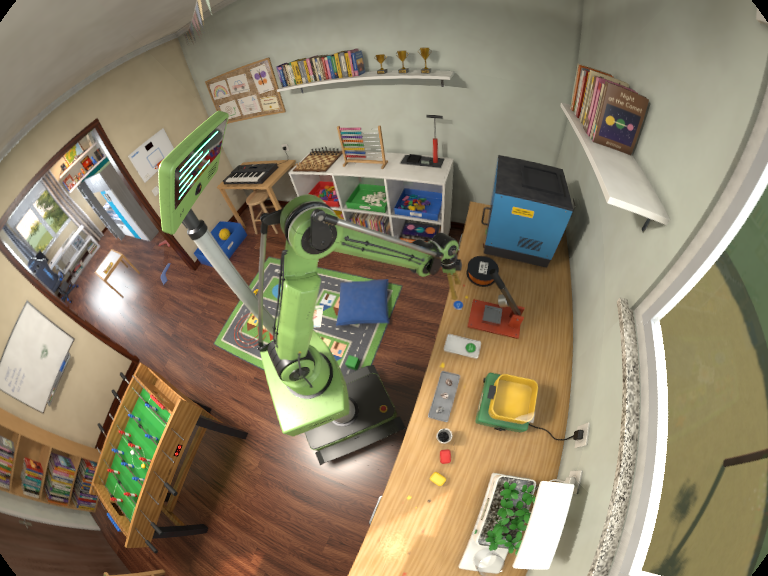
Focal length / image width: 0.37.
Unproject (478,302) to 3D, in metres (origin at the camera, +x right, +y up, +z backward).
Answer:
(0.436, -0.067, -1.247)

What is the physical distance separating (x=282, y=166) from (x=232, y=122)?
0.856 metres

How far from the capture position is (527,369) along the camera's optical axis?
1.041 metres

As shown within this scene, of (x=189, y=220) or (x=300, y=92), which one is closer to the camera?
(x=189, y=220)

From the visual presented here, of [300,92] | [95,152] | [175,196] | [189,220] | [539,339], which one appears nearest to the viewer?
[175,196]

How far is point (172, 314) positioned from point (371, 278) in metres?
2.323

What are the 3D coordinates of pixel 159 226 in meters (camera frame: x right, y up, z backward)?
(-2.395, 0.656, -2.286)

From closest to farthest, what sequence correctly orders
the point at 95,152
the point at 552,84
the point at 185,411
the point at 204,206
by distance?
the point at 185,411 → the point at 552,84 → the point at 204,206 → the point at 95,152

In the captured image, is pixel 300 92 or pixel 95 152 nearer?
pixel 300 92

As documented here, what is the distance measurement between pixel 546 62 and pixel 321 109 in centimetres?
185.7

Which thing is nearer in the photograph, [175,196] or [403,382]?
[175,196]

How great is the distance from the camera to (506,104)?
5.196ft

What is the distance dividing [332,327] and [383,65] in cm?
211.0

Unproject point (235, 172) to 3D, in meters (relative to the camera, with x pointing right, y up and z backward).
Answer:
(-1.645, 1.280, -2.640)

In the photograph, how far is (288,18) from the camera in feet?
4.593

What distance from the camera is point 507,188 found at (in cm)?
109.5

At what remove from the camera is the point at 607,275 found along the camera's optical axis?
0.851m

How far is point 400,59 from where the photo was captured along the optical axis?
1470mm

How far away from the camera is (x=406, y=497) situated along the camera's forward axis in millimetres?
820

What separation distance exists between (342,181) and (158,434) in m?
2.396

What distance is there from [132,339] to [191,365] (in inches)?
50.10

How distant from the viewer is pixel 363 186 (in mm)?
2599

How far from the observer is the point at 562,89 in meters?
1.304
